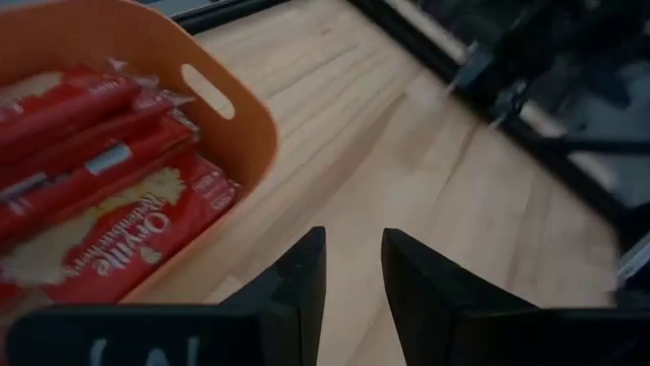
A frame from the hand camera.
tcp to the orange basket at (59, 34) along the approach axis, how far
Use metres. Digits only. 0.155
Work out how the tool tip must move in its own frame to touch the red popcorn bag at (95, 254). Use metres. left 0.152, down 0.052, forward 0.076
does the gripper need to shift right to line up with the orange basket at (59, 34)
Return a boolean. False
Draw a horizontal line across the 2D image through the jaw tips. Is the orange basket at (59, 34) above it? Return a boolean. True
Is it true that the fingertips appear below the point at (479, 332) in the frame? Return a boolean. False
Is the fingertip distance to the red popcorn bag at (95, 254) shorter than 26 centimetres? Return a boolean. True
